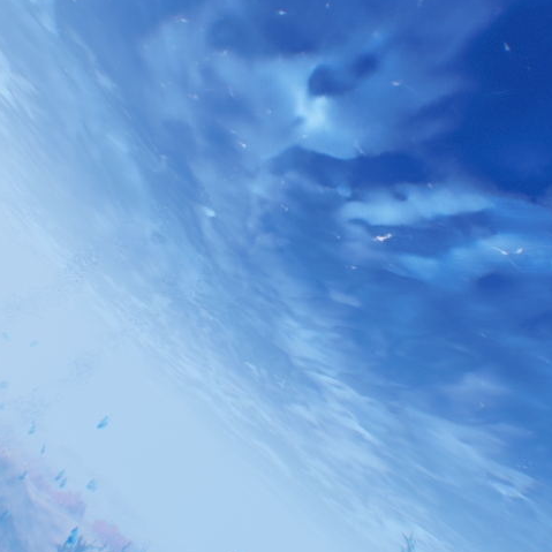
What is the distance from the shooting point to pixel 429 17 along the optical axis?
620cm

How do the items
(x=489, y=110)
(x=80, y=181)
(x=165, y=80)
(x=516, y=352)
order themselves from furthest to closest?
(x=80, y=181), (x=165, y=80), (x=516, y=352), (x=489, y=110)

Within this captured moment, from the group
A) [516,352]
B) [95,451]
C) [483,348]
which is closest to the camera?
[516,352]

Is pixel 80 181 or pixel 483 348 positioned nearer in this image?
pixel 483 348

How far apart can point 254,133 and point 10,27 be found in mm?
13162

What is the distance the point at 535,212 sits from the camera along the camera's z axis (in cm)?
719

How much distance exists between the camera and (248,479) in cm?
6680

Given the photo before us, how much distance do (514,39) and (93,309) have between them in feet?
177

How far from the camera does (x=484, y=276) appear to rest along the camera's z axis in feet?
29.2

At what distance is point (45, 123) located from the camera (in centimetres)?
1994

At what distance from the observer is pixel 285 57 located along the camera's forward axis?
844cm

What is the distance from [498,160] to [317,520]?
5325 centimetres

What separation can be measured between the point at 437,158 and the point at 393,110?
140 cm

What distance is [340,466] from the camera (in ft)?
87.6

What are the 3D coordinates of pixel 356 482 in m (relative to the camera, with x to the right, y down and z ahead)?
(5.85, 14.75, 26.79)

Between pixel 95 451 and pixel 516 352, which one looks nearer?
pixel 516 352

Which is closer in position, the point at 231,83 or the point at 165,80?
the point at 231,83

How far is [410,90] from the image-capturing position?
23.5 feet

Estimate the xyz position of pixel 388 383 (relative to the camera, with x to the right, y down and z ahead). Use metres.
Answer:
(4.64, 4.35, 15.06)

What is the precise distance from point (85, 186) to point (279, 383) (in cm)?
1677

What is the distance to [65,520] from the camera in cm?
1644

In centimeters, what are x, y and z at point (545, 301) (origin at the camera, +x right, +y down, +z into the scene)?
(622, 57, 830)

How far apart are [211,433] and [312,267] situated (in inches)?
2058
